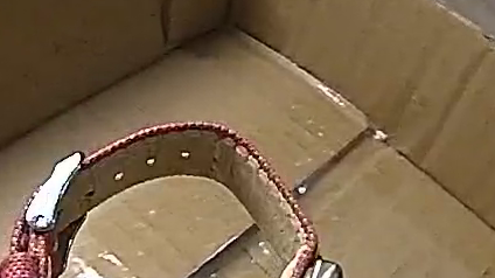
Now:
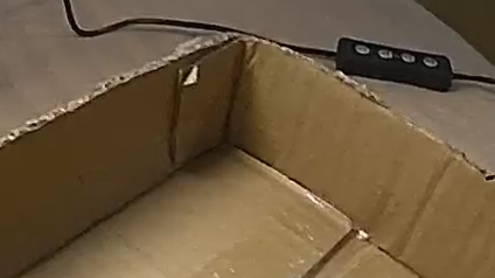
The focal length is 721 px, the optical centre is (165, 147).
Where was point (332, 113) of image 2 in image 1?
out of view
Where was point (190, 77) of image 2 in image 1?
out of view
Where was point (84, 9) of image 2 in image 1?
out of view
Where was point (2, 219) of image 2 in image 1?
out of view
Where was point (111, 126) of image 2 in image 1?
out of view
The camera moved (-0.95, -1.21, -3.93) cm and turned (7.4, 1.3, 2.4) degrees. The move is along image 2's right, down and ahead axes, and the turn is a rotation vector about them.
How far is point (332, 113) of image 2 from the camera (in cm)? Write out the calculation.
Same point in image 1: out of view, so can't triangulate
Estimated depth ~ 29.3 cm
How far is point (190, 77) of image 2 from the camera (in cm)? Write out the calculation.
Same point in image 1: out of view, so can't triangulate
Estimated depth ~ 29.1 cm
